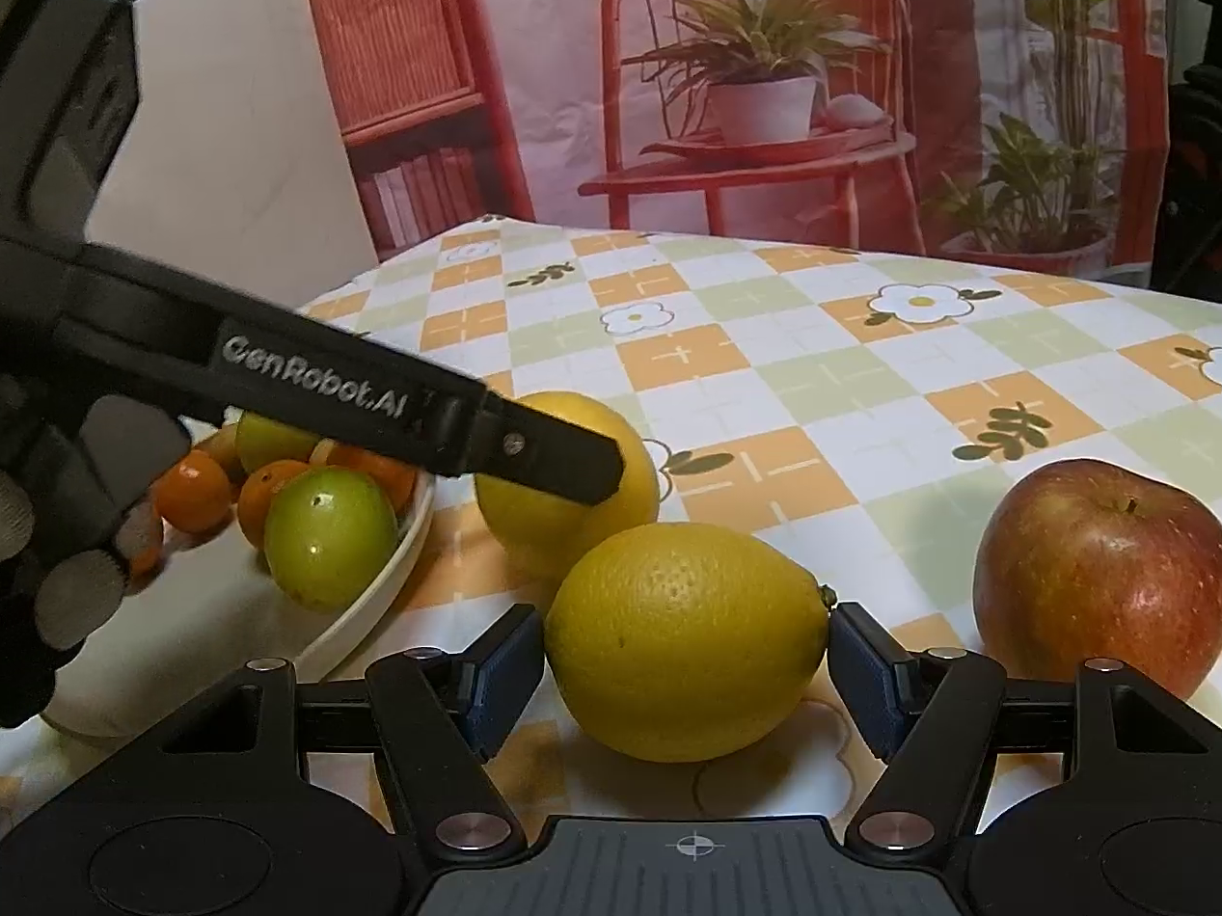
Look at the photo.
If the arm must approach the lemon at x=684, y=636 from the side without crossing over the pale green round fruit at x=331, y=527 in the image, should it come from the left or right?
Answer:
Right.
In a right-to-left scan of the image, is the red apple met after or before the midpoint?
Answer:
Before.
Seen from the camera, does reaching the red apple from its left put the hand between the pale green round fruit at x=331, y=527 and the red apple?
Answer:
Yes.
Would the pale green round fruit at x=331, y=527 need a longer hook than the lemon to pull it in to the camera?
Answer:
Yes.
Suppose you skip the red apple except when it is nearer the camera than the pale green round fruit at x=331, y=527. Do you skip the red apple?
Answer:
No.
